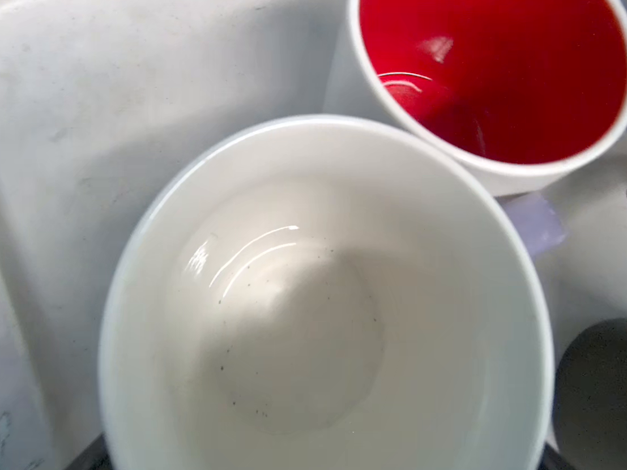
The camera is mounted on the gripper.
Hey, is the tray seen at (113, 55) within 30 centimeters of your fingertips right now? Yes.
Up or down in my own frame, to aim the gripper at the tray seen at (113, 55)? Up.
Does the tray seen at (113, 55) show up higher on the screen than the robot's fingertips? Yes.
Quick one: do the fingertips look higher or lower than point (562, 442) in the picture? Higher.
